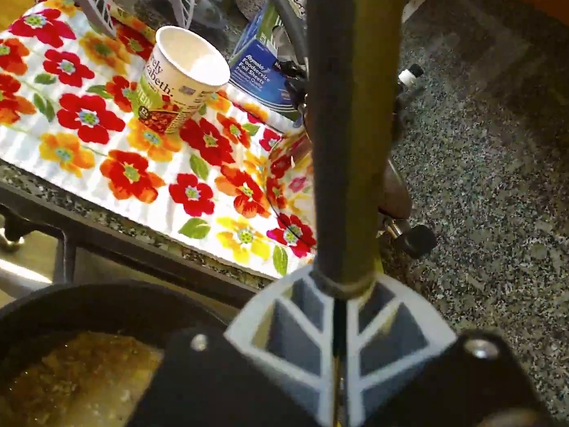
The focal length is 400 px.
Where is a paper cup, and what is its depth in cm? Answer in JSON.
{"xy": [184, 85], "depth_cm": 40.3}
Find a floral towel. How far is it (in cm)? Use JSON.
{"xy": [43, 97], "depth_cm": 34.8}
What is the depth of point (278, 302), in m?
0.091
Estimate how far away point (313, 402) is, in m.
0.067
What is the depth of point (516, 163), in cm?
58.2
